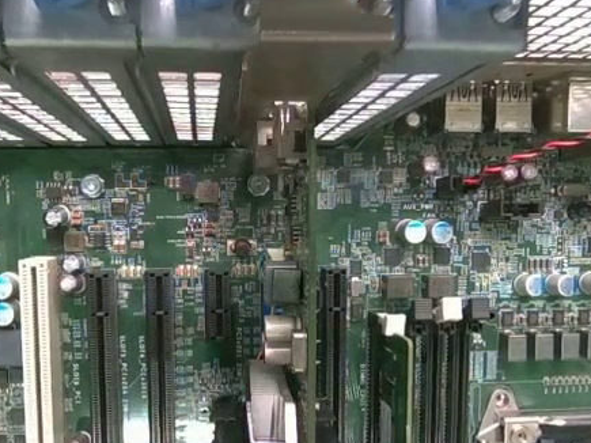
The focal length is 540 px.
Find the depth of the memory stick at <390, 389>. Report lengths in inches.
approx. 7.1 inches

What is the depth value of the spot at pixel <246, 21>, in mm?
approx. 84 millimeters

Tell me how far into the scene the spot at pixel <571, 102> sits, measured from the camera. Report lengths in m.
approx. 0.183 meters

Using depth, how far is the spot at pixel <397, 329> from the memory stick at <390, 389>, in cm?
approx. 2.1 centimeters

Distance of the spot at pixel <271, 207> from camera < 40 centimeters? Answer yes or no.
yes

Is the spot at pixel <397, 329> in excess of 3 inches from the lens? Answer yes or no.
yes

